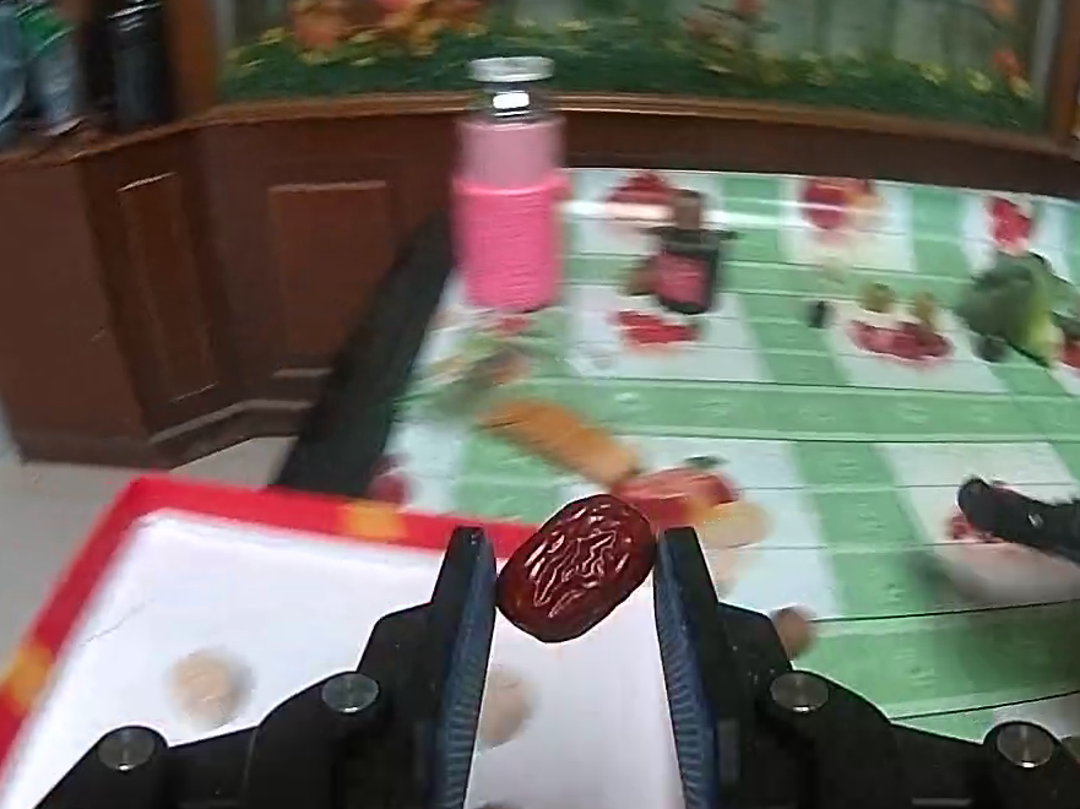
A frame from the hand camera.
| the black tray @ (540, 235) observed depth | No black tray visible |
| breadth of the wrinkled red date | 2 centimeters |
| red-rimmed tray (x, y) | (288, 505) |
